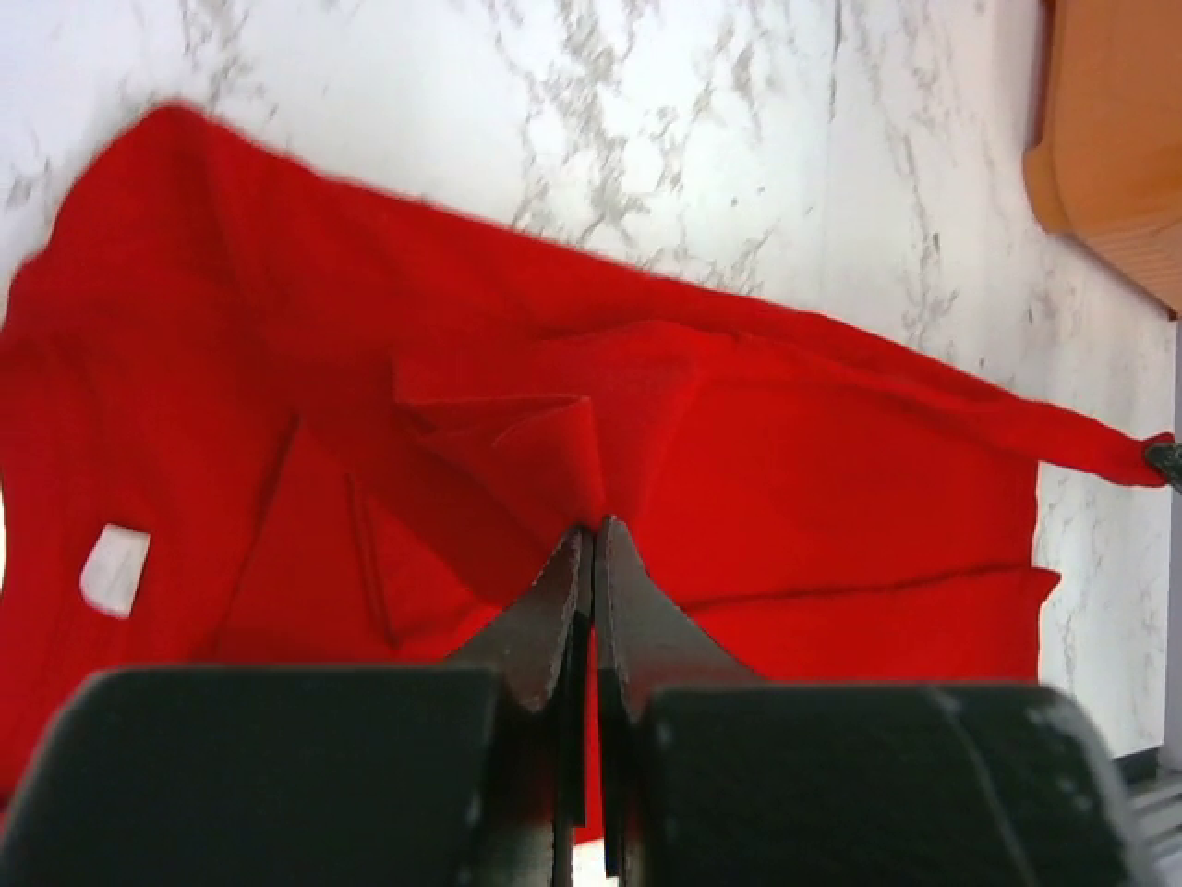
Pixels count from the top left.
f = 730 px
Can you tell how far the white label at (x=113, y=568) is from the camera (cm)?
~23.5 centimetres
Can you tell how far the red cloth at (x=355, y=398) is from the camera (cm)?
~26.9 centimetres
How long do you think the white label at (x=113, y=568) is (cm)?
~2.7 centimetres
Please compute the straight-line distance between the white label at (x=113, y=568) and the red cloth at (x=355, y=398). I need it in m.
~0.096 metres
